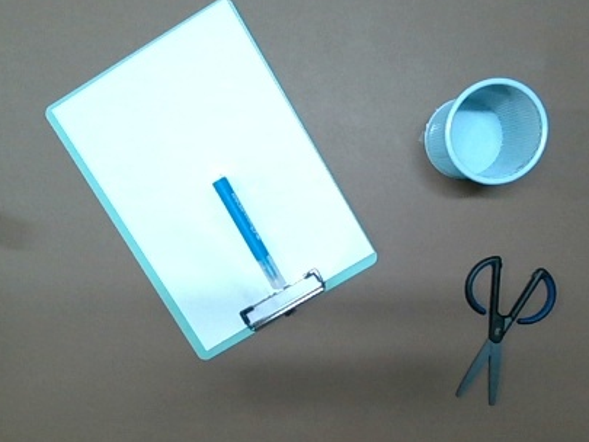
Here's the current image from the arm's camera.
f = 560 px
Input: Planning a pinch grasp on the clipboard located at column 207, row 172: how wide is it? Answer in a sentence.
Output: It's about 8.7 in across.
Input: Where along the depth axis is the marker located at column 247, row 231, counting from the camera? Tell me briefly.
Output: Approximately 22.7 in.
